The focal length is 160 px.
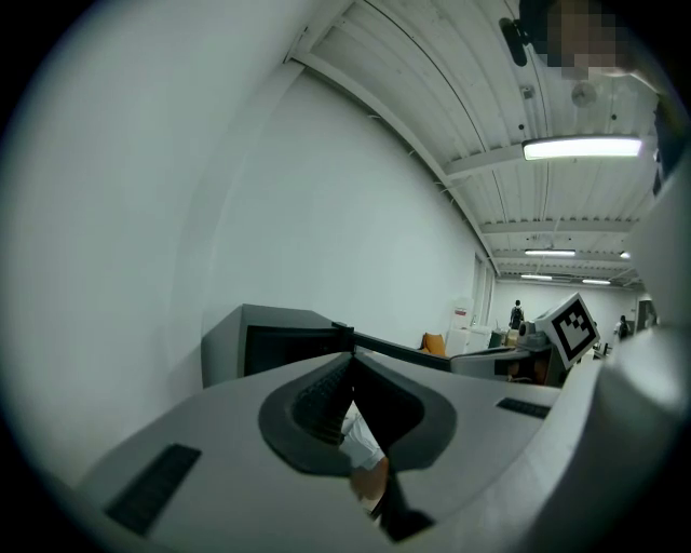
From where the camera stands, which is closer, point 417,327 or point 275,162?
point 275,162

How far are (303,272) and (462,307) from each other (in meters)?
2.400

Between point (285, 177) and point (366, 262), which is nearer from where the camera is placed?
point (285, 177)

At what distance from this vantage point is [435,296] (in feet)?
6.192

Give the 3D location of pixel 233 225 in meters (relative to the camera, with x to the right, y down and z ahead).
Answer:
(-0.542, -0.228, 0.650)

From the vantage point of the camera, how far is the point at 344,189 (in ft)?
3.329

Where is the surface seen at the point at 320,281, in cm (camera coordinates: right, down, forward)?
(-17.5, 4.4, 94.7)

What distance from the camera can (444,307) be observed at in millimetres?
2081

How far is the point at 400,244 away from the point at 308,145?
40.85 inches

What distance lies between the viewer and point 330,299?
0.998 metres

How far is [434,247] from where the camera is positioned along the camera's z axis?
180.3 cm

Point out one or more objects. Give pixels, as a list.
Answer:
- lit strip light (583,148)
- white panelled ceiling (432,86)

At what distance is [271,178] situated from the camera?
0.733 metres

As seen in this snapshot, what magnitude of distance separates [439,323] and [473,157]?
84.32 inches

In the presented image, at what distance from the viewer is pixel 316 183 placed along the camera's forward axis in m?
0.891

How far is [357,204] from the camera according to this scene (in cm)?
108.7

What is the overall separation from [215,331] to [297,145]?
3.602 ft

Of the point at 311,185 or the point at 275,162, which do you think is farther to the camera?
the point at 311,185
